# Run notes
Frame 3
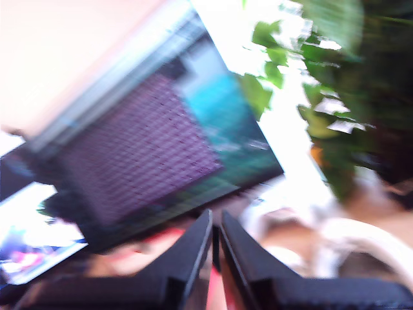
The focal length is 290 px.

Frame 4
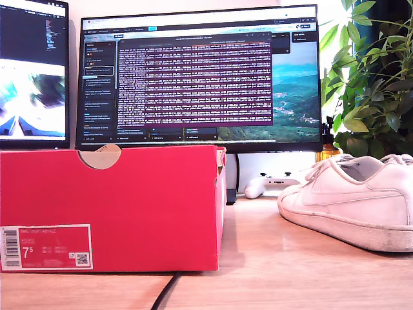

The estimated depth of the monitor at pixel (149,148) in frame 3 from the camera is 0.56 meters.
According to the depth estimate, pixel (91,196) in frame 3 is 0.66 meters from the camera.
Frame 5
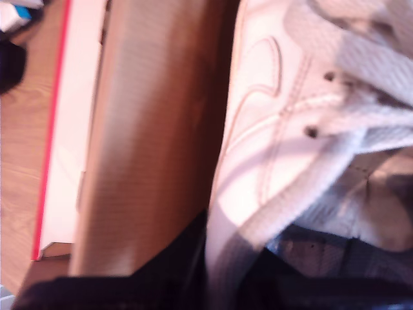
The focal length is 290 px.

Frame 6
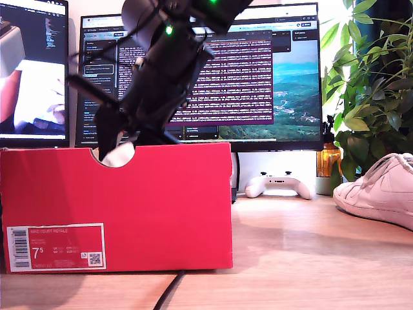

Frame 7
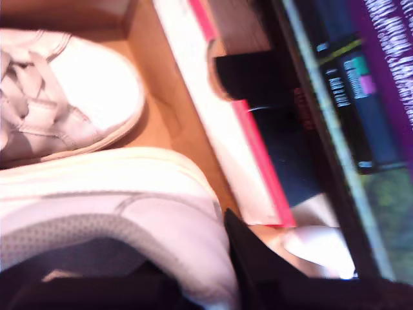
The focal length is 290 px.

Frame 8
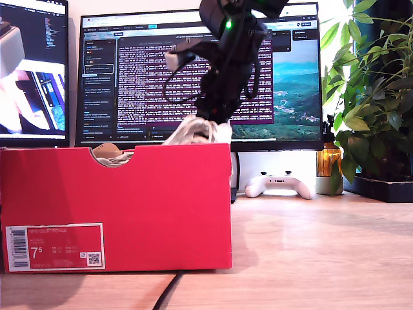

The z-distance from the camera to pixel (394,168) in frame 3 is 0.45 meters.
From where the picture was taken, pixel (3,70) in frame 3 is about 0.64 meters away.
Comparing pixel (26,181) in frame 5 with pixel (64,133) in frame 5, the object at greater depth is pixel (26,181) in frame 5.
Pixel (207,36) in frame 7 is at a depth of 0.20 meters.
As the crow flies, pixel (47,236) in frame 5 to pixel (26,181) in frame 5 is 0.15 meters.
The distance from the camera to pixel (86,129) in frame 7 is 0.20 meters.
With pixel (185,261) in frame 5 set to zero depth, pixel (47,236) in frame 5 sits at 0.22 meters.
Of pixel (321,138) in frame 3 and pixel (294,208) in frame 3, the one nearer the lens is pixel (321,138) in frame 3.
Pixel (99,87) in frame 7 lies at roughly 0.21 meters from the camera.
